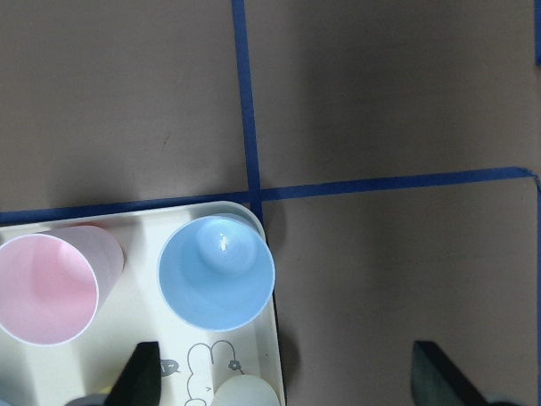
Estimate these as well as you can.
direction to move the tray seen at (36, 378) to reach the blue cup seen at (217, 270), left or right: right
the on-screen vertical direction for getting the tray seen at (36, 378) to the blue cup is up
